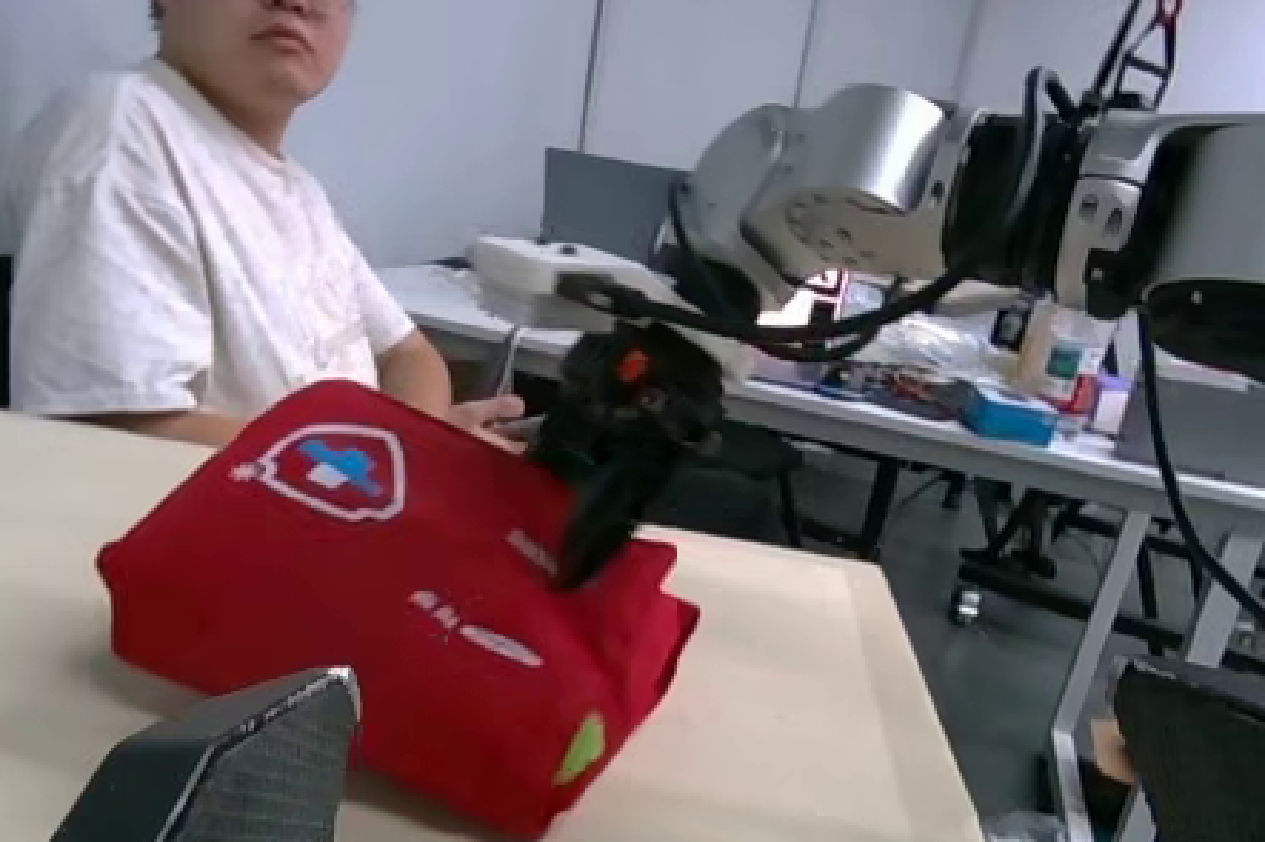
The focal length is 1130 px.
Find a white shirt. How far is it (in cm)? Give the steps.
Pixel: (189, 272)
Opposite edges: (209, 103), (213, 408)
Size in pixels = √((213 - 209)² + (408 - 103)²) = 305 px
True size ≈ 26.1 cm
Depth = focal length · true size / size in pixels = 1130 · 26.1 / 305 = 96.7 cm
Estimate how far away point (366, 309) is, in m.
1.161
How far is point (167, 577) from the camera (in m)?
0.383
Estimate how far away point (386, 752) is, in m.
0.364
